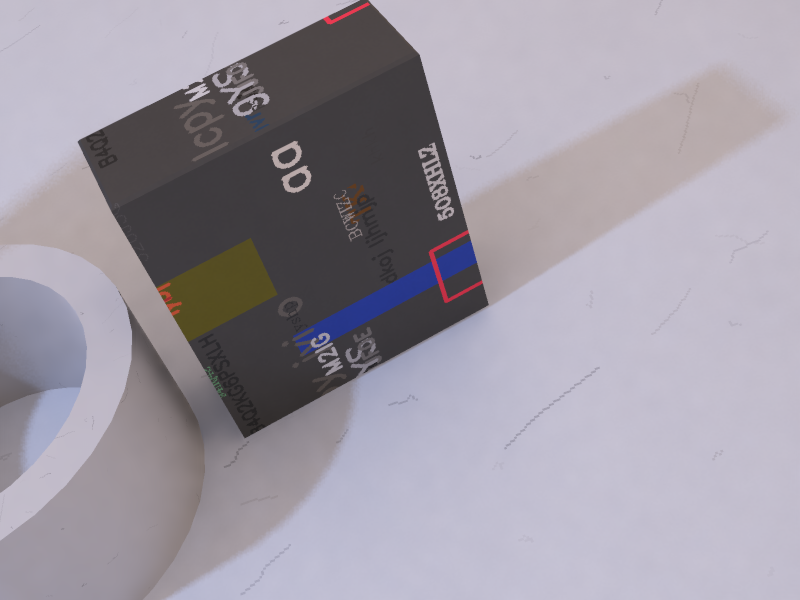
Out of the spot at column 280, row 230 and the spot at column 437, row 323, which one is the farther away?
the spot at column 437, row 323
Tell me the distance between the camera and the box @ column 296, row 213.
27.1 centimeters
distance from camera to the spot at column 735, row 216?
32.2 centimeters
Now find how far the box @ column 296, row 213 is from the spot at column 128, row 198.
4.0 centimeters
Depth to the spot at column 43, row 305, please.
30.7 centimeters
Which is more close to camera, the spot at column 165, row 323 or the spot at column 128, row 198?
the spot at column 128, row 198
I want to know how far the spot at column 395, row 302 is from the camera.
30.4 centimeters
